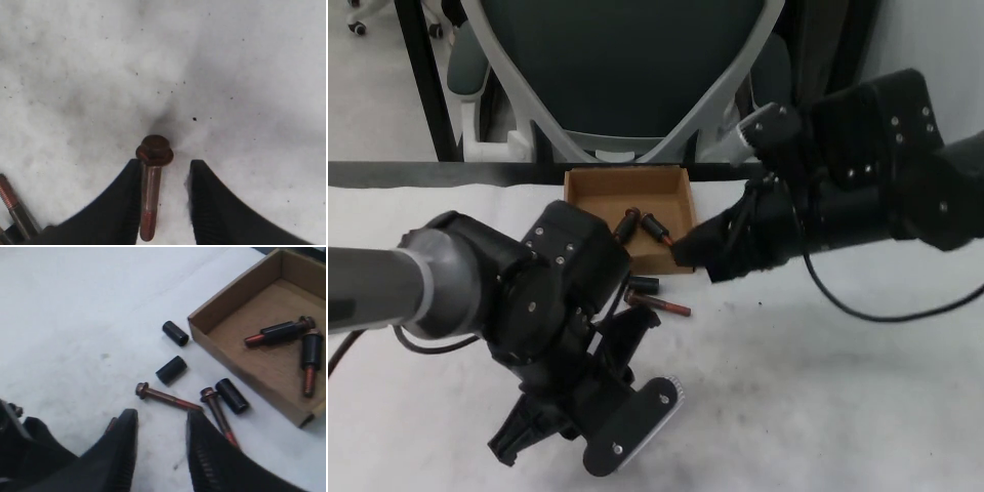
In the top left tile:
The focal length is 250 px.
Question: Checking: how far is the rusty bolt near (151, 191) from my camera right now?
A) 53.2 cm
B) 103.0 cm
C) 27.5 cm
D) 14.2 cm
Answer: D

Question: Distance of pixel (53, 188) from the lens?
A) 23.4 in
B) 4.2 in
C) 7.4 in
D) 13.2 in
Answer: C

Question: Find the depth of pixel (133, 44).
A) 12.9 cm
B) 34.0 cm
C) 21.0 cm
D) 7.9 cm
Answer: A

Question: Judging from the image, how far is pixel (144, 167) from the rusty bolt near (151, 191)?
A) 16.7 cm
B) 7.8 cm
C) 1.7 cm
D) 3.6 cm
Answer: C

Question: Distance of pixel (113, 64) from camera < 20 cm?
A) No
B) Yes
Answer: B

